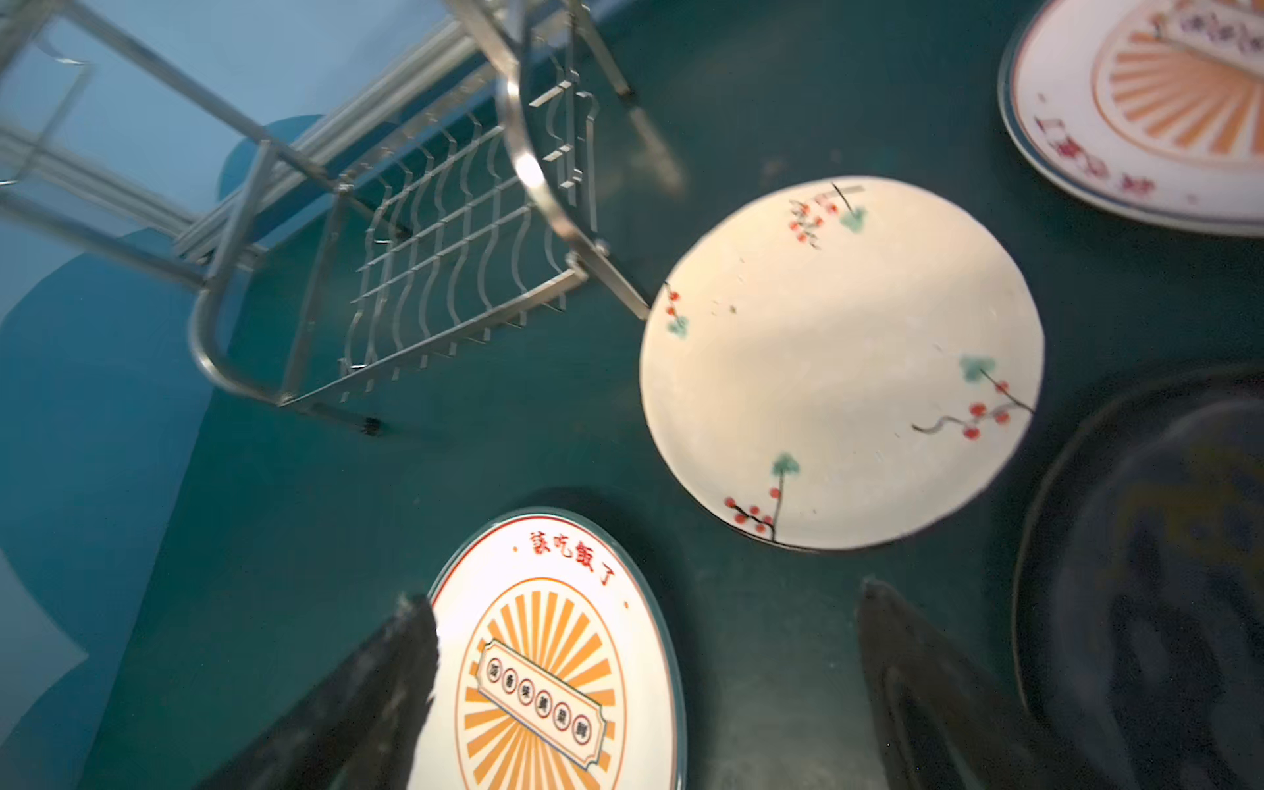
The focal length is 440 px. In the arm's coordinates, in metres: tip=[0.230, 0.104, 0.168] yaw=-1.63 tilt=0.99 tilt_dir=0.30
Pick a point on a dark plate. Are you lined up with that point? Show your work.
Dark plate: at (1139, 574)
Where the gripper would land, going straight down: (785, 607)
Offset right in the picture ≈ 0.132 m
Offset up in the picture ≈ 0.013 m
Picture right, in the arm's axes = (cos(yaw), sin(yaw)) = (cos(-1.63), sin(-1.63)) = (-0.059, -0.998)
Picture up, in the arm's axes = (-sin(yaw), cos(yaw)) = (0.998, -0.059)
Move = offset right × picture right + offset up × picture up = 0.132 × (-0.059, -0.998) + 0.013 × (0.998, -0.059) = (0.005, -0.133) m
New position = tip + move = (0.230, 0.104) + (0.005, -0.133) = (0.235, -0.029) m
Distance to move = √(0.005² + (-0.133)²) = 0.133 m
Lined up (within 0.02 m)? 0.133 ≥ 0.02, so no
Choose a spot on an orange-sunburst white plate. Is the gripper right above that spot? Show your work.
Orange-sunburst white plate: at (555, 709)
Where the gripper would land, going straight down: (785, 607)
Offset right in the picture ≈ -0.134 m
Offset up in the picture ≈ -0.052 m
Picture right, in the arm's axes = (cos(yaw), sin(yaw)) = (cos(-1.63), sin(-1.63)) = (-0.059, -0.998)
Picture up, in the arm's axes = (-sin(yaw), cos(yaw)) = (0.998, -0.059)
Move = offset right × picture right + offset up × picture up = -0.134 × (-0.059, -0.998) + (-0.052) × (0.998, -0.059) = (-0.044, 0.137) m
New position = tip + move = (0.230, 0.104) + (-0.044, 0.137) = (0.186, 0.241) m
Distance to move = √((-0.044)² + 0.137²) = 0.144 m
Lined up (within 0.02 m)? 0.144 ≥ 0.02, so no
